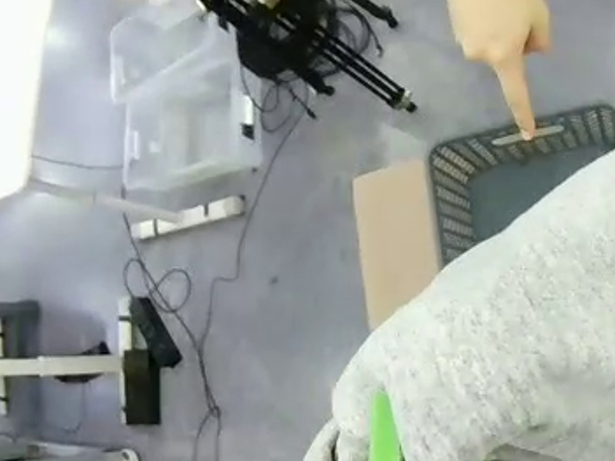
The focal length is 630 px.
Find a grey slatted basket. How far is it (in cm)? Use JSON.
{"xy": [489, 176], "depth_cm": 79.1}
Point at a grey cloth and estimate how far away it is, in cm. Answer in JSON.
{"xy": [582, 342], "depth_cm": 13.2}
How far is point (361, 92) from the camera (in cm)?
191.5
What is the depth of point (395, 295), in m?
0.832
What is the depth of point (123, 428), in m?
2.189
